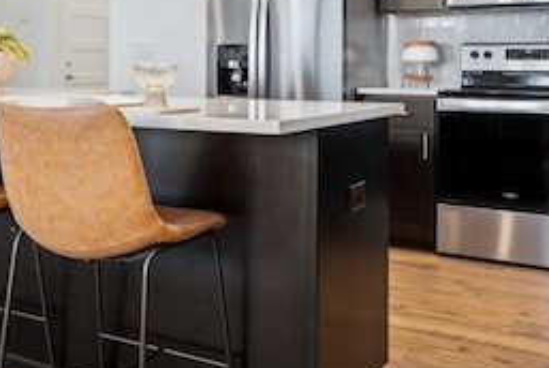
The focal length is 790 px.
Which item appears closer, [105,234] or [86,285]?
[105,234]

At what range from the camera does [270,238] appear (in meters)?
2.23

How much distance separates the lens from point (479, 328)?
3.44 m

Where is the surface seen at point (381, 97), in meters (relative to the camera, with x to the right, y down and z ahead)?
(0.60, -0.51, 4.66)

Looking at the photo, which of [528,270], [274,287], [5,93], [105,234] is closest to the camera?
[105,234]

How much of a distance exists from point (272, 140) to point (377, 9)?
10.0 ft

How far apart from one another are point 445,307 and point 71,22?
17.2 feet

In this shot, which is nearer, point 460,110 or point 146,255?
point 146,255

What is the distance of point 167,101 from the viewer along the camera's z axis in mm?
2576

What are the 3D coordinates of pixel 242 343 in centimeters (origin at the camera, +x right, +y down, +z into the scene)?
(-10, 44, 230)

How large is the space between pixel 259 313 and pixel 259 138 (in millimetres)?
487

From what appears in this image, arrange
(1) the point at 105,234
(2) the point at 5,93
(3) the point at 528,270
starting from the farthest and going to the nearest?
(3) the point at 528,270, (2) the point at 5,93, (1) the point at 105,234

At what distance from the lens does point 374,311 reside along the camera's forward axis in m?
2.62

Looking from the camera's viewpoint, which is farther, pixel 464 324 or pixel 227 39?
pixel 227 39

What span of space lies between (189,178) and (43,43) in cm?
556

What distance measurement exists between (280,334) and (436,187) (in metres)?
2.60

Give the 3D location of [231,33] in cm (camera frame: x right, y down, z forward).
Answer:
(-27, -96, 496)

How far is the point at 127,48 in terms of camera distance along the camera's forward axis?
5.49 metres

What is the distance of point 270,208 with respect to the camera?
2220 millimetres

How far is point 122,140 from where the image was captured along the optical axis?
184 cm

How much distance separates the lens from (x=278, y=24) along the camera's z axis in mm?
4773

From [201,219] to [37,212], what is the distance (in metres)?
0.43

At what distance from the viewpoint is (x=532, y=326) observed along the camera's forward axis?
3505 mm
